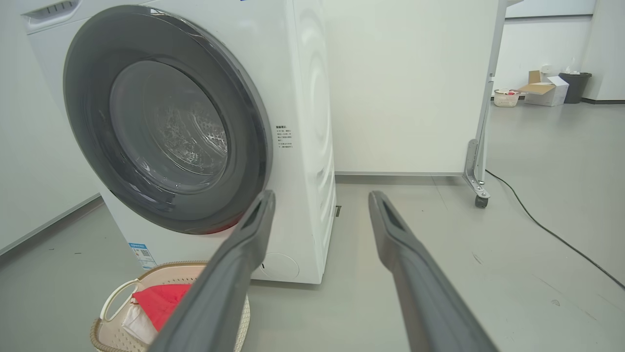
The z-distance from the camera to the surface at column 224, row 36 is 41 centimetres.
The z-distance from the camera to the small white basket @ column 506, row 98 is 260 centimetres.
From the camera's viewpoint, the farther of the cardboard box @ column 542, row 93 and the surface at column 577, row 178 is the cardboard box @ column 542, row 93.
The distance from the camera to the surface at column 492, row 51 is 83 centimetres.
